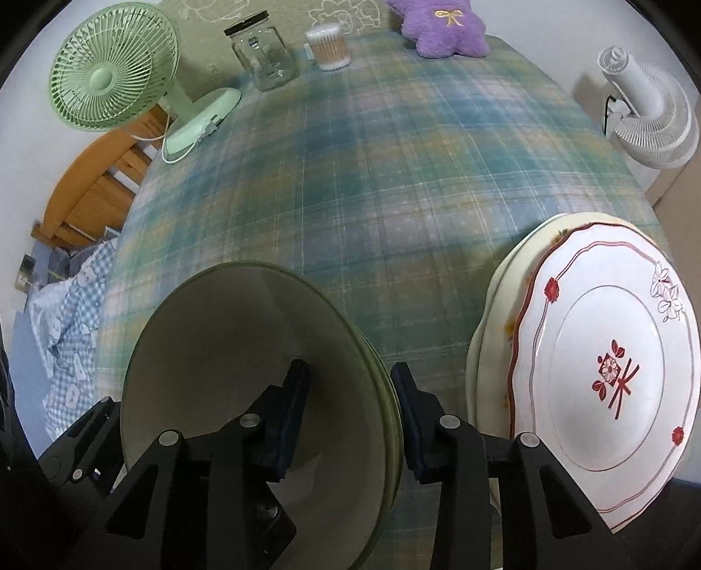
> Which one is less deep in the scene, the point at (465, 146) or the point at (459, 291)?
point at (459, 291)
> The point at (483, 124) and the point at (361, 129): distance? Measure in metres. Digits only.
0.125
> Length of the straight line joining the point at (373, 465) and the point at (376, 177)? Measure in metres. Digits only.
0.207
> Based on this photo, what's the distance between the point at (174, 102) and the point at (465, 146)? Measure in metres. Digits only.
0.455
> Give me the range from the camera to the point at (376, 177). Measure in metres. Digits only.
0.217
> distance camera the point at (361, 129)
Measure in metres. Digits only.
0.246
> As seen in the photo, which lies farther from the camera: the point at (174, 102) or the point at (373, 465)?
point at (174, 102)
